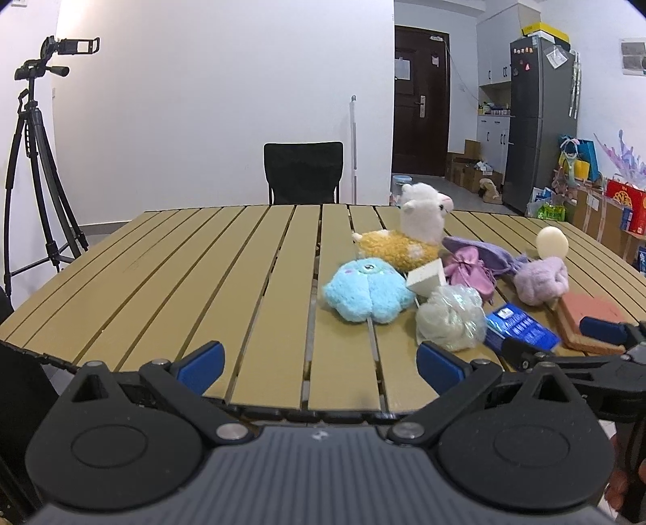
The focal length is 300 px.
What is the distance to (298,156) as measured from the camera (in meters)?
1.294

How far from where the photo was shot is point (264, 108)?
1.607 metres

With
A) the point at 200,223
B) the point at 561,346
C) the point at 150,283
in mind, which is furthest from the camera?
the point at 200,223

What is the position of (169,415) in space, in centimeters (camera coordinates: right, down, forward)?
(-3.6, 3.5, 6.0)

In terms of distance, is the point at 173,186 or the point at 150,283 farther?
the point at 173,186

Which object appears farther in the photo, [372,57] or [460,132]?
[460,132]

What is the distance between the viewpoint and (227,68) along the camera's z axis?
4.867 feet

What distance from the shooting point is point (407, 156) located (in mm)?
3801

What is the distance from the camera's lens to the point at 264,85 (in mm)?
1542

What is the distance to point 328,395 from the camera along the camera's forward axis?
21.6 cm

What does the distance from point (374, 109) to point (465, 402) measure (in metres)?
1.835

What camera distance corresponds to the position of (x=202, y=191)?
6.058 ft

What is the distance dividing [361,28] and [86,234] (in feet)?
8.516

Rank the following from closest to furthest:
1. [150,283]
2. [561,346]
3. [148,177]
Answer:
[561,346] < [150,283] < [148,177]

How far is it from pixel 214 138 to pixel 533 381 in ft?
6.486

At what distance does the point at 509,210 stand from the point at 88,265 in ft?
10.526

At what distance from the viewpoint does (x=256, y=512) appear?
0.036 m

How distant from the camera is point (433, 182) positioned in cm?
359.4

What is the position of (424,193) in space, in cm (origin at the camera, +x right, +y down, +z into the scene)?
(11.7, -8.8, 32.4)

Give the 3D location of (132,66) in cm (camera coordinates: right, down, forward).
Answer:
(-131.5, -141.6, 142.0)

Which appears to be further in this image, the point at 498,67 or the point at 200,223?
the point at 498,67

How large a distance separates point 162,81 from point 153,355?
2027mm

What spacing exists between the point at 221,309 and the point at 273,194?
1.124 meters
